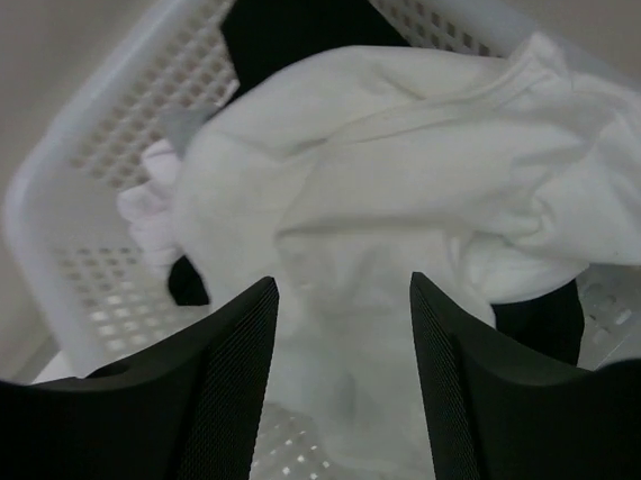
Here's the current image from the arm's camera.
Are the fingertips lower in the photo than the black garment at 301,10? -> Yes
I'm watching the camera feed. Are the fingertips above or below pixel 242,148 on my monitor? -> Below
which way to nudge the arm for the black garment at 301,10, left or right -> Left
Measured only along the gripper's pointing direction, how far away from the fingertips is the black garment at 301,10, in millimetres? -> Approximately 133mm
